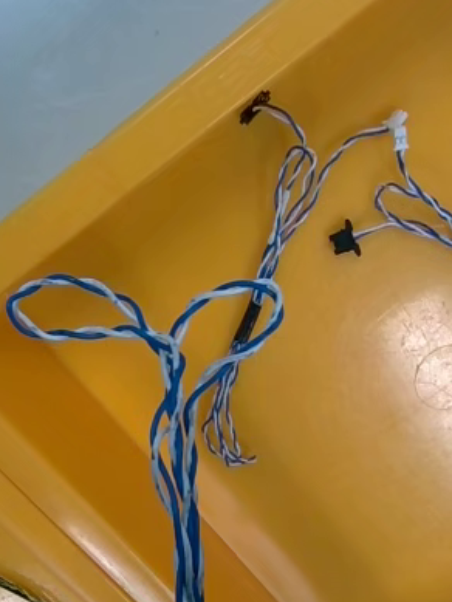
The distance between the lens and the spot at x=321, y=596 is 31.0 centimeters.
The distance between the lens and the spot at x=327, y=321 is 26.8 centimeters.
The distance between the lens and the spot at x=101, y=31 is 23.2 centimeters.
The distance between the lens and the spot at x=2, y=11 is 22.7 centimeters.
The distance between the lens and the spot at x=157, y=135 is 17.9 centimeters.
The distance between the lens and the spot at x=130, y=153 is 17.9 centimeters.
The camera sees the spot at x=48, y=347 at a depth of 25.9 centimeters.
